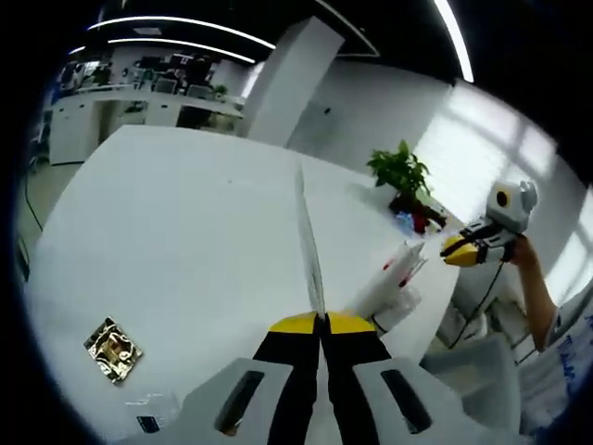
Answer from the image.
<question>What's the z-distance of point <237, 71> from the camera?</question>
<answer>It's 344.7 cm away.</answer>
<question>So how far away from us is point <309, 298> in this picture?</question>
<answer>That's 29.8 cm.</answer>
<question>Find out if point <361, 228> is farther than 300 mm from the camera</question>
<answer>yes</answer>
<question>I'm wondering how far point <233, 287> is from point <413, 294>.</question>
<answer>Around 24.1 cm, point to point.</answer>
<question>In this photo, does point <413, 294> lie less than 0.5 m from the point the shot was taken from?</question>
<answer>yes</answer>
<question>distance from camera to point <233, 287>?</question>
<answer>Its depth is about 25.0 cm.</answer>
